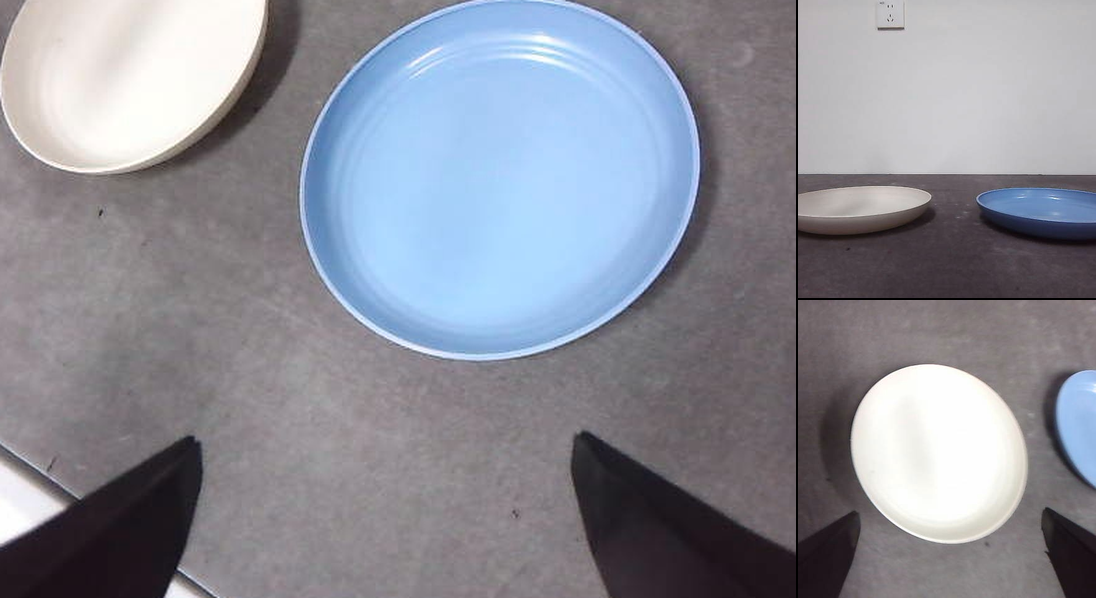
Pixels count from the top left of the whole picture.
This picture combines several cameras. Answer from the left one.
I'm curious how wide the blue plate at pixel column 503, row 172 is. [millimeters] Tell me briefly.
Approximately 200 mm.
Work out how far the white plate at pixel column 136, row 66 is from the camera's viewpoint. [millimeters] Answer in a sentence.
The camera is 417 mm from the white plate at pixel column 136, row 66.
Q: distance between the blue plate at pixel column 503, row 172 and the white plate at pixel column 136, row 66? [millimeters] Tell me briefly.
~256 mm
What's the depth to the blue plate at pixel column 503, row 172? [millimeters] Answer in a sentence.
The blue plate at pixel column 503, row 172 sits about 338 mm away.
